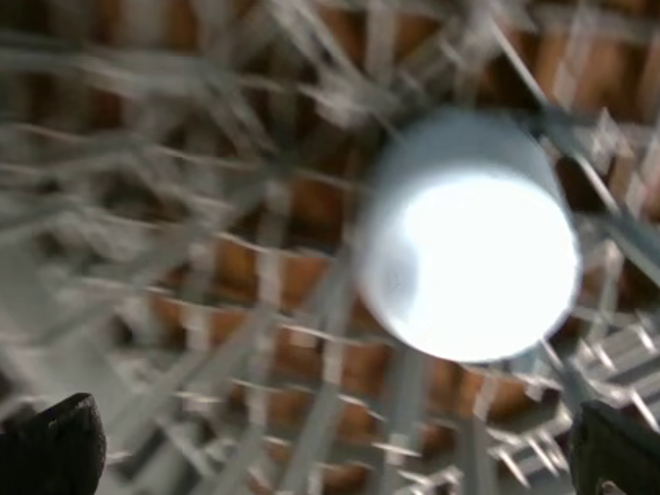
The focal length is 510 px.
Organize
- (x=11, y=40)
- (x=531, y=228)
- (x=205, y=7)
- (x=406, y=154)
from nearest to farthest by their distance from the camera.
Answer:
(x=531, y=228) → (x=406, y=154) → (x=205, y=7) → (x=11, y=40)

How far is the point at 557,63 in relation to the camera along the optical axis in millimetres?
199

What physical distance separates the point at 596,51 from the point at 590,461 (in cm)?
16.7

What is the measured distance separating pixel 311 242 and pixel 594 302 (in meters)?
0.13

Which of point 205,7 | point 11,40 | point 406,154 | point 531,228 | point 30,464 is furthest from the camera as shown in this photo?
point 11,40

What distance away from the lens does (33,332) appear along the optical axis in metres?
0.26

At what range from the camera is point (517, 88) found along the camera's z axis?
0.676ft

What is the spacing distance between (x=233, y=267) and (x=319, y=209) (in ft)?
0.19

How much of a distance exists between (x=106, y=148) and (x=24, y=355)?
11.1 centimetres

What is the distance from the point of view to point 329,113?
0.22m

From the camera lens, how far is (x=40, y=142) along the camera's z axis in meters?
0.26

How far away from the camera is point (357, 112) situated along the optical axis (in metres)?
0.22

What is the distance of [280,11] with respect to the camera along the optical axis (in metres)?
0.21

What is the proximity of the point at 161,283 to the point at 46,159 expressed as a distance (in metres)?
0.09

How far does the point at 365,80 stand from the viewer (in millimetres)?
212

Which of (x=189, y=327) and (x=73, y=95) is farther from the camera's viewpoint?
(x=189, y=327)

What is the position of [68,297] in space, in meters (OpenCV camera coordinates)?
(-0.147, 0.028, 0.285)

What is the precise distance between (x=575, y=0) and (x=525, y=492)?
0.22 meters

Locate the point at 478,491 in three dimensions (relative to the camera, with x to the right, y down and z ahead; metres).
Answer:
(0.064, 0.105, 0.222)

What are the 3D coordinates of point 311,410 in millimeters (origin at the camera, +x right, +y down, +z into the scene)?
(-9, 85, 267)

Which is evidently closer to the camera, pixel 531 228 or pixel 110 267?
pixel 531 228

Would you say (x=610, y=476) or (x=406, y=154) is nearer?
(x=610, y=476)

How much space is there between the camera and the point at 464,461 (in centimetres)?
23.4
